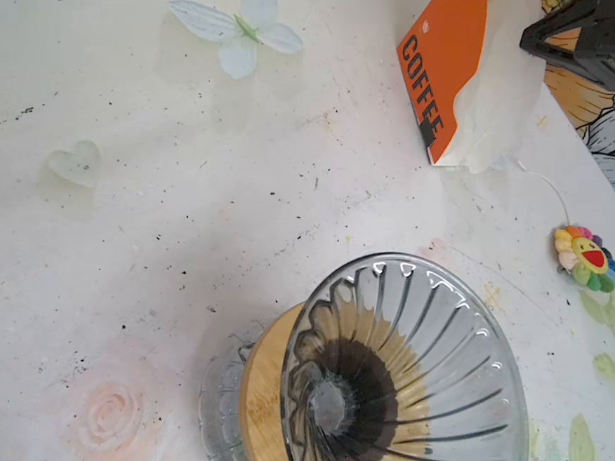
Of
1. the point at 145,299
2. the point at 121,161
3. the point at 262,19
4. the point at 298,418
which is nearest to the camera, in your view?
the point at 298,418

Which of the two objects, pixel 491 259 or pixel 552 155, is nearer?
pixel 491 259

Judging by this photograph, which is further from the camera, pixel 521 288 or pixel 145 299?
pixel 521 288

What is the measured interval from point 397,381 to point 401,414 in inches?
0.58

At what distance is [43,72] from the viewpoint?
1.092 feet

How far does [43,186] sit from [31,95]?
65 millimetres

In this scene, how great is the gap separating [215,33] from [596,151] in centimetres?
52.2

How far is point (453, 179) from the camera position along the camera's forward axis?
46.6 centimetres

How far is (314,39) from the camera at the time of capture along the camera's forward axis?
0.45 metres

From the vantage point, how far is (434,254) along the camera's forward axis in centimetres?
42.7

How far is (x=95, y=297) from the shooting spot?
11.86 inches

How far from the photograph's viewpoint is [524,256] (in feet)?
1.55

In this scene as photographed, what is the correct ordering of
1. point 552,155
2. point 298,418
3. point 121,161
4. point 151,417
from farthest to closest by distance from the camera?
1. point 552,155
2. point 121,161
3. point 151,417
4. point 298,418

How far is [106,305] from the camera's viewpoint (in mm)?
303

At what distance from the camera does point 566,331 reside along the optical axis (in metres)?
0.46

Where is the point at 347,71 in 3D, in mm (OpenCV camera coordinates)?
(36, -142, 452)

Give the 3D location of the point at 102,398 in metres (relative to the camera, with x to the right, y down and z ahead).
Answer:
(-0.126, 0.096, 0.286)

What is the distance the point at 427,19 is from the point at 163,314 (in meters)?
0.34

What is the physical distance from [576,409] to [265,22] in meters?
0.43

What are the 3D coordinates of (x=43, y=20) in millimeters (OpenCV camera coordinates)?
(-196, -146, 345)

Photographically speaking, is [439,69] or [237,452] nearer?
[237,452]

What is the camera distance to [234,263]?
0.35m

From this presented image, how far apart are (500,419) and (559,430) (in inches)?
10.62
